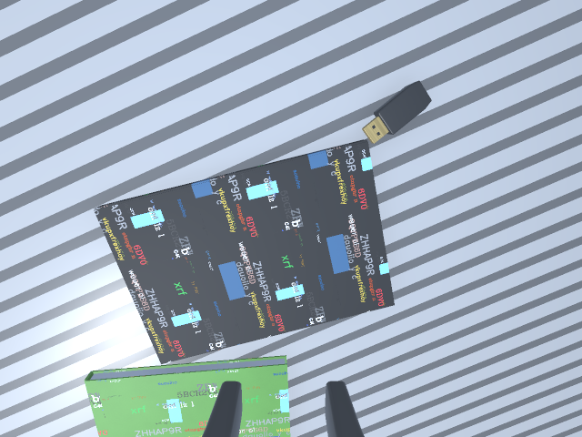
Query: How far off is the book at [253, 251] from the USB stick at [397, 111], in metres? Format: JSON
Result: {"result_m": 0.128}
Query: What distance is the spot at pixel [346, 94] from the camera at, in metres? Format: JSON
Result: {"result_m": 0.195}
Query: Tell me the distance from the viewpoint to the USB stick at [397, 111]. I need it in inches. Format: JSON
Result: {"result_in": 7.5}
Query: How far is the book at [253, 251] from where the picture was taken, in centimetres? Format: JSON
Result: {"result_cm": 20.9}
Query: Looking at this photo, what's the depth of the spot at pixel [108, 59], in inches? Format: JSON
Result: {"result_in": 7.1}
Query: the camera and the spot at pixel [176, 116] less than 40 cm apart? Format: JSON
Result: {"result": true}
